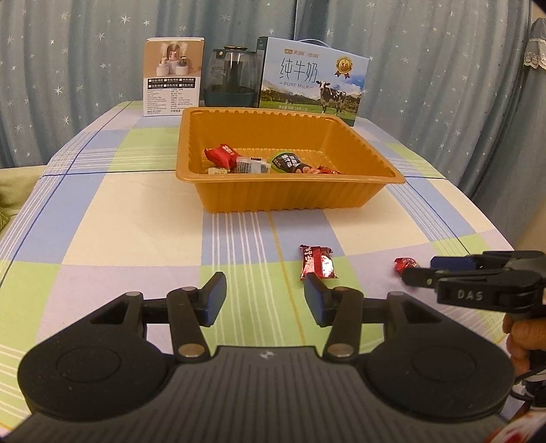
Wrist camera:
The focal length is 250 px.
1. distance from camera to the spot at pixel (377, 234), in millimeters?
~300 mm.
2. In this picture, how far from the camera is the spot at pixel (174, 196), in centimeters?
~30.0 cm.
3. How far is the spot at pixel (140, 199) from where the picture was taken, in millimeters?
~286 mm.
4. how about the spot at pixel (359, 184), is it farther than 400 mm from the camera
No.
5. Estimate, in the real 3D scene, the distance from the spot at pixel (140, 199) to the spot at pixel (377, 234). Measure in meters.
~0.298 m.
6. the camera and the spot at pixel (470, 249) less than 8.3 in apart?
No.
